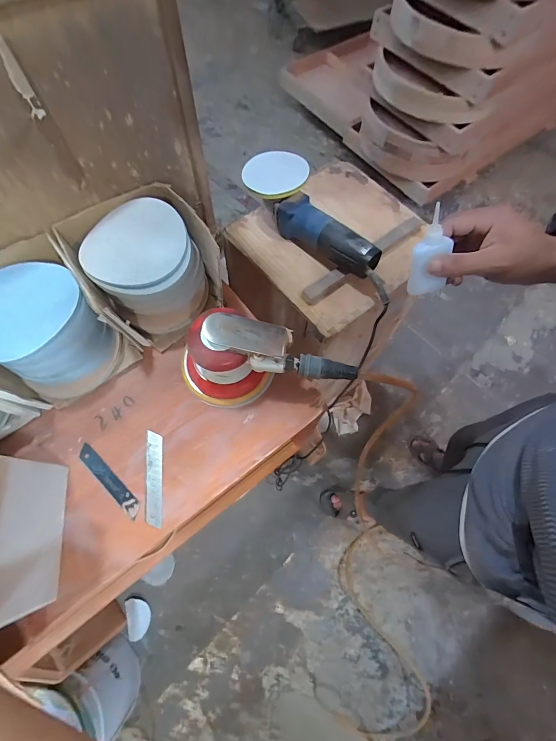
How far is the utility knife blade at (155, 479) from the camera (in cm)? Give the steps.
Endpoints: (154, 432), (154, 527)
True span ≈ 10.6 cm
Span in the image = 527 − 432 = 95 px
Focal length ≈ 330 px
Distance from the camera = focal length × true span / span in the image = 330 × 10.6 / 95 = 36.8 cm
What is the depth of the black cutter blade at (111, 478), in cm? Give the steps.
Endpoints: (81, 448), (137, 513)
True span ≈ 9.6 cm
Span in the image = √((137 − 81)² + (513 − 448)²) = 86 px
Distance from the camera = focal length × true span / span in the image = 330 × 9.6 / 86 = 36.8 cm
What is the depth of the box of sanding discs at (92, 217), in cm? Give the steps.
Endpoints: (45, 233), (225, 278)
True span ≈ 23.0 cm
Span in the image = √((225 − 45)² + (278 − 233)²) = 186 px
Distance from the camera = focal length × true span / span in the image = 330 × 23.0 / 186 = 40.8 cm
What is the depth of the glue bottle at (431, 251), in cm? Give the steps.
Endpoints: (439, 202), (419, 295)
True span ≈ 10.4 cm
Span in the image = √((439 − 419)² + (295 − 202)²) = 95 px
Distance from the camera = focal length × true span / span in the image = 330 × 10.4 / 95 = 36.1 cm
